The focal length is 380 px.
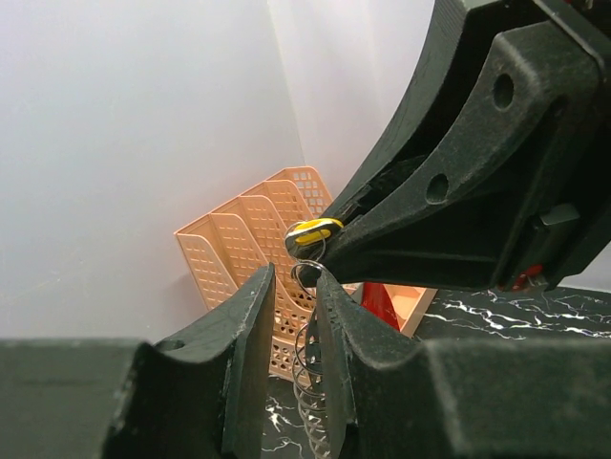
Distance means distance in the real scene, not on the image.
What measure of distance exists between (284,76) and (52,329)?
2.277 feet

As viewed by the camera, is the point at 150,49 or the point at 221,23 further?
the point at 221,23

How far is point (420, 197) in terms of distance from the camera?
11.5 centimetres

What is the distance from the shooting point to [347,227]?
14.3 cm

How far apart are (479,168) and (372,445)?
0.237 feet

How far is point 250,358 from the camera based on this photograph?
0.275ft

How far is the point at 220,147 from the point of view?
0.768 meters

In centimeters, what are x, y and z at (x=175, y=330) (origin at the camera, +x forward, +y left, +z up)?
(71.8, 23.7, -18.9)

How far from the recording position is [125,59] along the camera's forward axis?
0.614 metres

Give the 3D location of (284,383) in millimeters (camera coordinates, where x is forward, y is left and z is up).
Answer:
(633, 23, -257)

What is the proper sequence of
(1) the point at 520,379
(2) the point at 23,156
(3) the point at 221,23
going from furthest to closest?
(3) the point at 221,23 > (2) the point at 23,156 > (1) the point at 520,379

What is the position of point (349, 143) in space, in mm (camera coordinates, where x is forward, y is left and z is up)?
(859, -118, 202)

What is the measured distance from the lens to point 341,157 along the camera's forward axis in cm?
89.0

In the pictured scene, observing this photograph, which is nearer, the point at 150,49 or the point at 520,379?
the point at 520,379

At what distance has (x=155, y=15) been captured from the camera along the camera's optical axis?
0.642 metres

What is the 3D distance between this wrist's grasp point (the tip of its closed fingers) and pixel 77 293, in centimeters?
56.0

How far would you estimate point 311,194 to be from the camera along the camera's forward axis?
835 millimetres

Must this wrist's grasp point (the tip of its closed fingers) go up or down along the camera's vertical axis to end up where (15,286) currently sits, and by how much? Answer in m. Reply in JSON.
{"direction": "down", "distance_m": 0.058}

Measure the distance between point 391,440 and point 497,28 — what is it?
0.105 m

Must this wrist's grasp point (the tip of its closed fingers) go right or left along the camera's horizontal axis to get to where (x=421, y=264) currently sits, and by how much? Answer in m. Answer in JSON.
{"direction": "right", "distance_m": 0.051}

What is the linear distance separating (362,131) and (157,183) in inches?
17.45

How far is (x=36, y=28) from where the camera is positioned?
52.1cm

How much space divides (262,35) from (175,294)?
1.913 feet

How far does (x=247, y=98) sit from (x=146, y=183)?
299 millimetres

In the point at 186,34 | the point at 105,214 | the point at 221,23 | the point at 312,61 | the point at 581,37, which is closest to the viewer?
the point at 581,37

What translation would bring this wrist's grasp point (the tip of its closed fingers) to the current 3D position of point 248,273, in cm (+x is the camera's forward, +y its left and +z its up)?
(55.7, 9.2, -5.8)

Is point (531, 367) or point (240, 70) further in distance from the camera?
point (240, 70)
